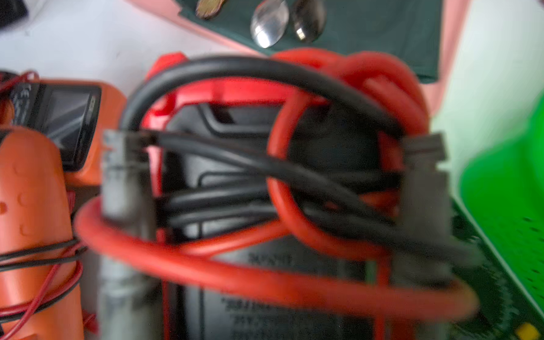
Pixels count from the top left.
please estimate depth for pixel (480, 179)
18.4 cm
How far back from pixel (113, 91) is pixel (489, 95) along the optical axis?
5.8 cm
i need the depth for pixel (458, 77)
22.3 cm
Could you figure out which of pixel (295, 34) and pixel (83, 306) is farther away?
pixel (295, 34)
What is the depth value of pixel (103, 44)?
22.0 cm
